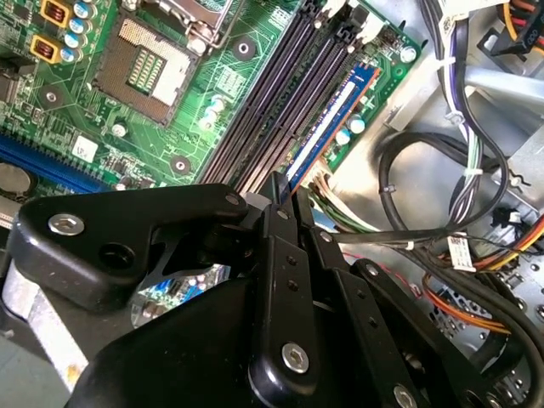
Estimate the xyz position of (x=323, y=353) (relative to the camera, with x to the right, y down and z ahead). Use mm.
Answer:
(12, 33, 74)

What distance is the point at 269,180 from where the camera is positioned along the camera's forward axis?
15.2cm

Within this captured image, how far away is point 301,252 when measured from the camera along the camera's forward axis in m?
0.098

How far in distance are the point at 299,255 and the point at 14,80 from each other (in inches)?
7.05

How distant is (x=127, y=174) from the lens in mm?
202

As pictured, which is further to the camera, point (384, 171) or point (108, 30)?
point (384, 171)

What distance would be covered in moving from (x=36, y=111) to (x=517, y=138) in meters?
0.277

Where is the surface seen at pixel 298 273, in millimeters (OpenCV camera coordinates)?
(7, 18, 88)

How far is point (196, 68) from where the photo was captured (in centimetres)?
17.5

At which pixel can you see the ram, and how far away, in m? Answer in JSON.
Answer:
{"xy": [331, 123], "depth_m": 0.142}

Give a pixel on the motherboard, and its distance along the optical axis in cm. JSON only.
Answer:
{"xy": [94, 127], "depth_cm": 18.7}

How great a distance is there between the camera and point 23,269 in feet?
0.215

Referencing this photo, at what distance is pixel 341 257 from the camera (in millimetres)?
117

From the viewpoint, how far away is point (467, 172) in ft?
0.573

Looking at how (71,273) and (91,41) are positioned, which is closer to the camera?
(71,273)

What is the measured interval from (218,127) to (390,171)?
4.55 inches

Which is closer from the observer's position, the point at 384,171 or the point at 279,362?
the point at 279,362

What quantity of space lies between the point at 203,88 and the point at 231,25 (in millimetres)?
35

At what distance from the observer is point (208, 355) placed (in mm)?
62
